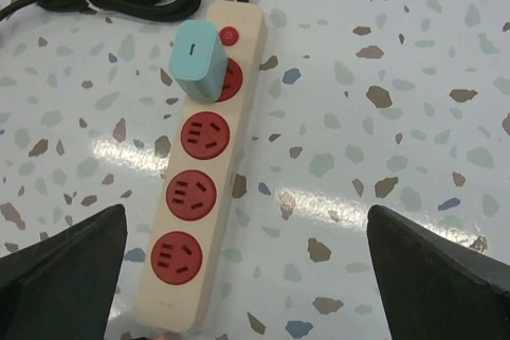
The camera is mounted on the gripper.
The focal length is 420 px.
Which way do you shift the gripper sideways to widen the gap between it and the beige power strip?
Right.
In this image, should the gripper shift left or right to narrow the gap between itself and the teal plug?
Left.
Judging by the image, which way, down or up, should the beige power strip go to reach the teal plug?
Up.
